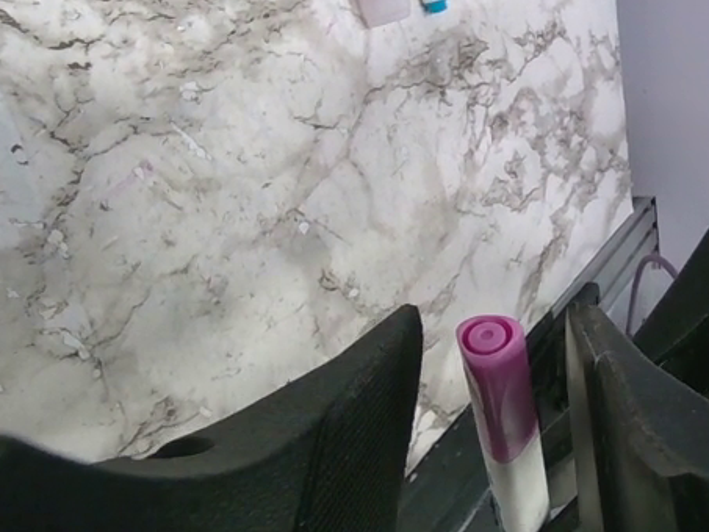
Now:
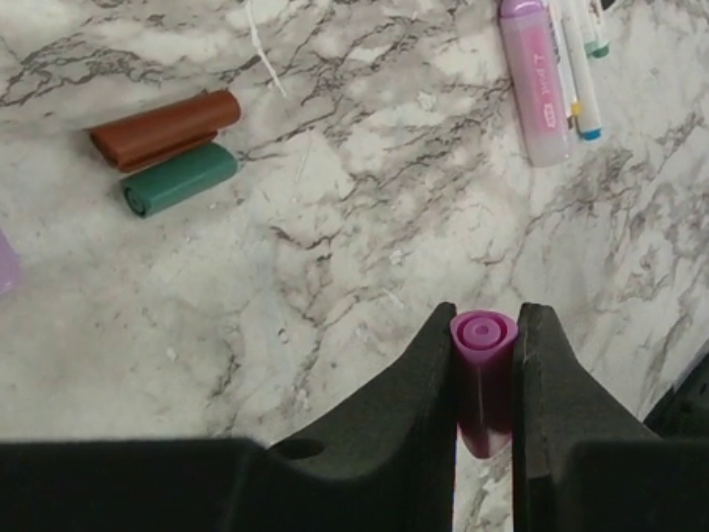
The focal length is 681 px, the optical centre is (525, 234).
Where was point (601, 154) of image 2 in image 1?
[451, 37]
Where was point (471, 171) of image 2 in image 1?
[288, 12]
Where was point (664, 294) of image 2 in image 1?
[534, 209]
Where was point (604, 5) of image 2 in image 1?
out of view
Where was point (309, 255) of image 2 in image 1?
[54, 57]
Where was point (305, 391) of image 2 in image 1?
[62, 234]
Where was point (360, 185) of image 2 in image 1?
out of view
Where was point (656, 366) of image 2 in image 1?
[531, 285]
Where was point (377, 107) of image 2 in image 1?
out of view
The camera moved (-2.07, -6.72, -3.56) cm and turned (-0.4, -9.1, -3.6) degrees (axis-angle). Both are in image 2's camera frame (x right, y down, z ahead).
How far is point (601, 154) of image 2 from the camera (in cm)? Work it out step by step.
Same point in image 1: (451, 37)
Lens distortion: small
Corrected for the turn = (451, 37) rotated by (0.4, 9.1, 3.6) degrees = (572, 32)
Parallax in y = 32 - 154 = -122 px
Pixels from centre = 32 - 234 = -202 px
Depth = (focal length × move down - pixels from centre × move ahead) / parallax = (681 × (-6.72) - (-202) × (-3.56)) / (-122) = (-4576.32 - 719.12) / (-122) = -5295.44 / (-122) = 43.4 cm
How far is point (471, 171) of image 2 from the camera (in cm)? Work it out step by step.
Same point in image 1: (288, 12)
Lens distortion: small
Corrected for the turn = (288, 12) rotated by (0.4, 9.1, 3.6) degrees = (417, 5)
Parallax in y = 5 - 171 = -166 px
Pixels from centre = 5 - 234 = -229 px
Depth = (focal length × move down - pixels from centre × move ahead) / parallax = (681 × (-6.72) - (-229) × (-3.56)) / (-166) = (-4576.32 - 815.24) / (-166) = -5391.56 / (-166) = 32.5 cm
